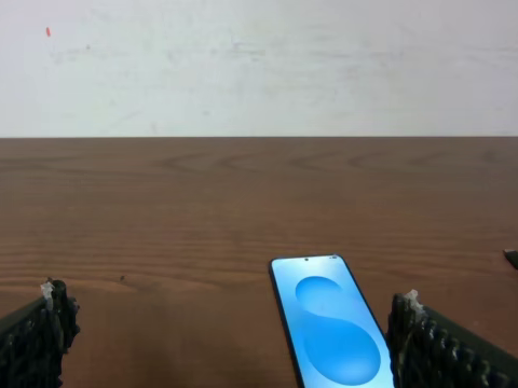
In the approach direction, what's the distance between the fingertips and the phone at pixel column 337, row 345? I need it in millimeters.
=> 116 millimeters
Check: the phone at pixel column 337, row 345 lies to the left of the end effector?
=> no
